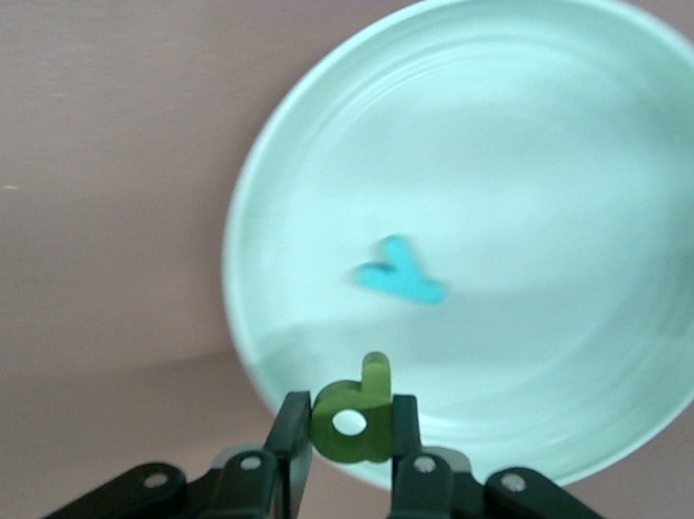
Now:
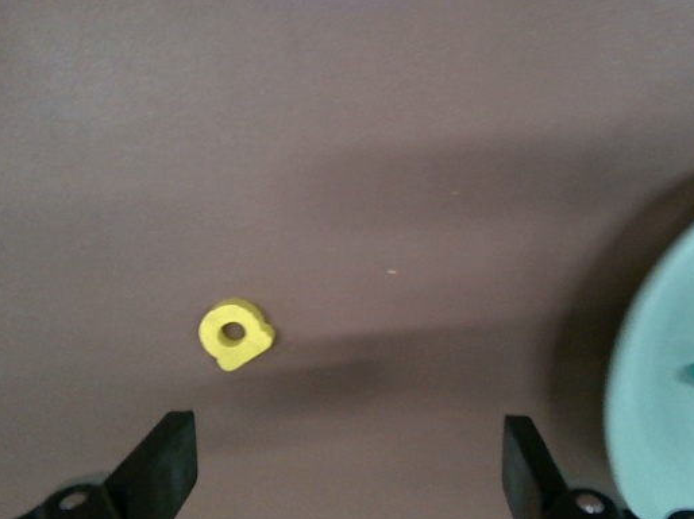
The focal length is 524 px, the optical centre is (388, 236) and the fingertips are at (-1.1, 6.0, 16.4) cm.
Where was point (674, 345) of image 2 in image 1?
[337, 246]
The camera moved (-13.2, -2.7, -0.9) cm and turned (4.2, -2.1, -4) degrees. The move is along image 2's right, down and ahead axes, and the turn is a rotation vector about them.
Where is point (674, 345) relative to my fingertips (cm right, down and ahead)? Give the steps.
In image 1: (337, 246)
Lens distortion: small
Corrected for the turn = (337, 246) rotated by (-4.2, 2.1, 4) degrees = (354, 282)
Parallax in x = 354 - 674 = -320 px
Pixels from centre = 354 - 388 = -34 px
Depth = (focal length * move right - pixels from centre * move ahead) / parallax = (524 * (-13.2) - (-34) * (-0.9)) / (-320) = (-6916.8 - 30.6) / (-320) = -6947.4 / (-320) = 21.7 cm
Right of the camera ~ 12.0 cm
Down from the camera ~ 4.6 cm
Offset = (right, down, depth) - fingertips = (12.0, 4.6, 21.7) - (-1.1, 6.0, 16.4) = (13.1, -1.4, 5.3) cm
If I closed now, would that point be between the fingertips? no
